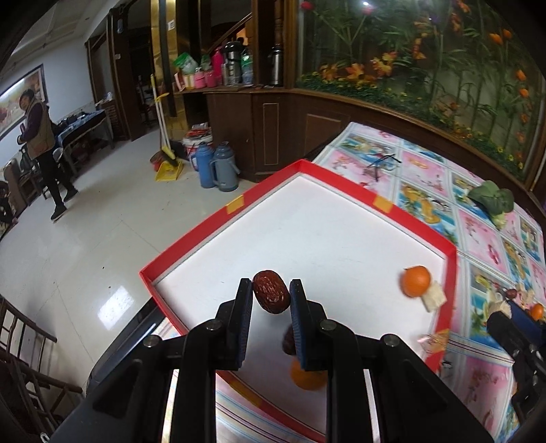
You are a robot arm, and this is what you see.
Along the optical axis, what's the offset from the spot at pixel 286,356 to the spot at pixel 200,286? A rough figure will do. 0.04 metres
What's the distance to the spot at pixel 130,247 from the camera position? A rough figure will do. 1.20 metres
depth from camera for the spot at pixel 439,131
A rough figure will do. 0.80 metres
